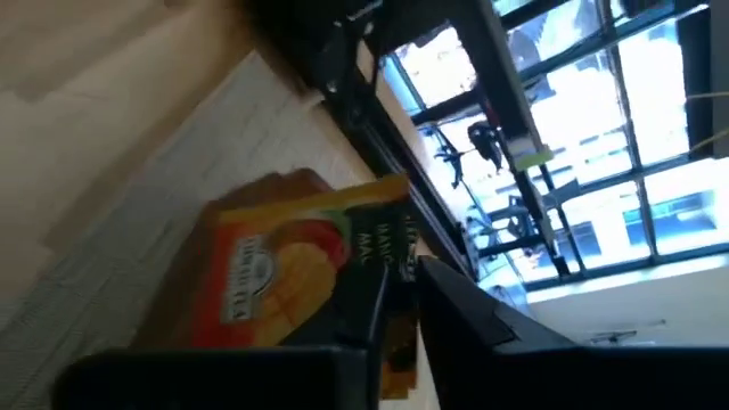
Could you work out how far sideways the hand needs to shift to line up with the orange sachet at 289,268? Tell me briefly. It comes to 0.038 m left.
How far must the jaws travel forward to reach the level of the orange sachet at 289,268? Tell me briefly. Roughly 0.012 m.
